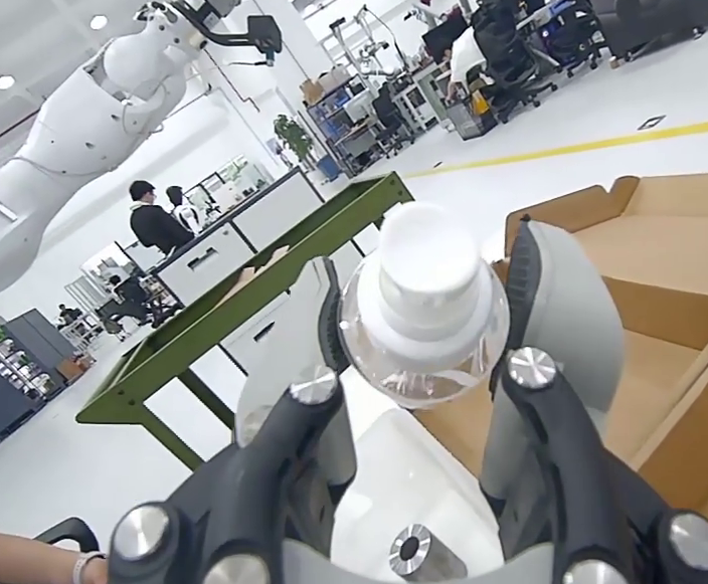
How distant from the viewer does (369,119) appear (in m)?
6.174

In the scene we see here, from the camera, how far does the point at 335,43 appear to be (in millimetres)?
6544

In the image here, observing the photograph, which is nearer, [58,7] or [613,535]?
[613,535]

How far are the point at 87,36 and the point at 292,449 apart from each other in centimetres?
725.7

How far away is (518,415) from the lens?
8.4 cm

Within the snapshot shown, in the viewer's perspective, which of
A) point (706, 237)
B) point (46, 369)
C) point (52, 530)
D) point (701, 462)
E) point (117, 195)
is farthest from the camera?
point (117, 195)

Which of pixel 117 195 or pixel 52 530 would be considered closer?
pixel 52 530

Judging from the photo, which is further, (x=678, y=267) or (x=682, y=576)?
(x=678, y=267)

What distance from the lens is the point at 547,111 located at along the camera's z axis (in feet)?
12.576

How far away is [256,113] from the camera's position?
6.417 meters

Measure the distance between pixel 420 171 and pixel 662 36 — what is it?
2571 millimetres

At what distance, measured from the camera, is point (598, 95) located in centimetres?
324.5

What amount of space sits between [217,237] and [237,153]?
194.56 inches

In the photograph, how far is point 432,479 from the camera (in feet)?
1.464

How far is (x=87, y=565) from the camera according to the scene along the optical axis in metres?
0.828

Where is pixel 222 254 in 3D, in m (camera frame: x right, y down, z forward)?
(-0.513, -0.144, 1.927)

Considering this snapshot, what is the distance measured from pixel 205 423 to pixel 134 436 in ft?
2.762

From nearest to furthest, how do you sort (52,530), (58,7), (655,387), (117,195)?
(655,387)
(52,530)
(58,7)
(117,195)

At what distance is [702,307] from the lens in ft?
1.058

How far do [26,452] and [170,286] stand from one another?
13.095 feet

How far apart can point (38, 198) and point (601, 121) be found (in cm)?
305.8

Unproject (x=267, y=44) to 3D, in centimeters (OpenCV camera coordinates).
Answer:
(-12.7, -34.2, 66.9)

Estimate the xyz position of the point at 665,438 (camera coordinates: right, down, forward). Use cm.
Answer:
(18.0, 8.8, 26.2)
